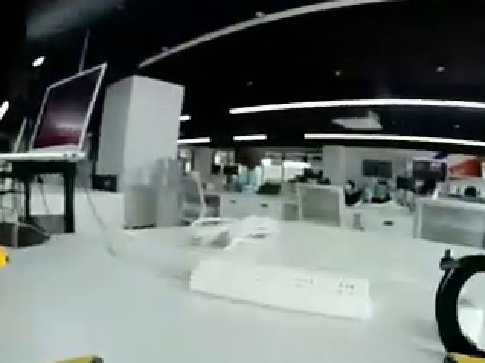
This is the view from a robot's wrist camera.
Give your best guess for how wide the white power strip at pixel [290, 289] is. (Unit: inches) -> Approximately 1.9 in.
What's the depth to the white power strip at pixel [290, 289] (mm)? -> Approximately 348 mm.
